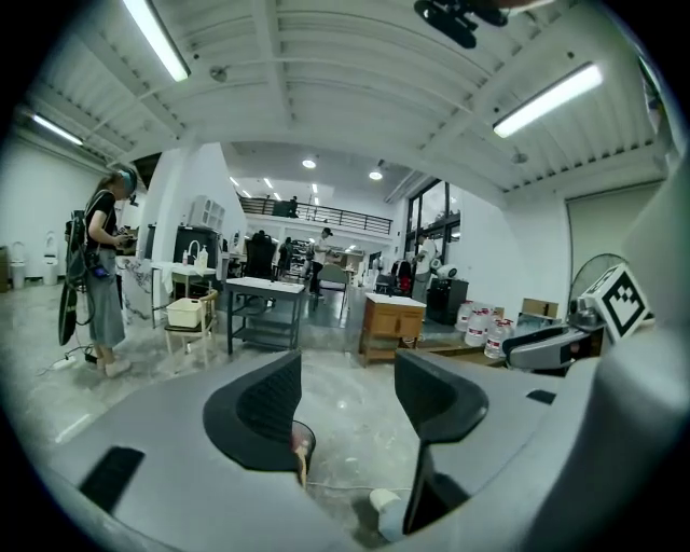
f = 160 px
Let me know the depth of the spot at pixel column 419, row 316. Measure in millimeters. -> about 1672 mm
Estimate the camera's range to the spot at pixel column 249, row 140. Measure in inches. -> about 66.5 in
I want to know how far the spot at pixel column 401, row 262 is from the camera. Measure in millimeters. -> about 6072 mm
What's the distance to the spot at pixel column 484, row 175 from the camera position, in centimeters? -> about 202.1 cm
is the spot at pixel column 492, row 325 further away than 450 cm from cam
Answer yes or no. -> no
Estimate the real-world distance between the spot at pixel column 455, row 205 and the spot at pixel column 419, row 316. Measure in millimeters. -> about 4295 mm
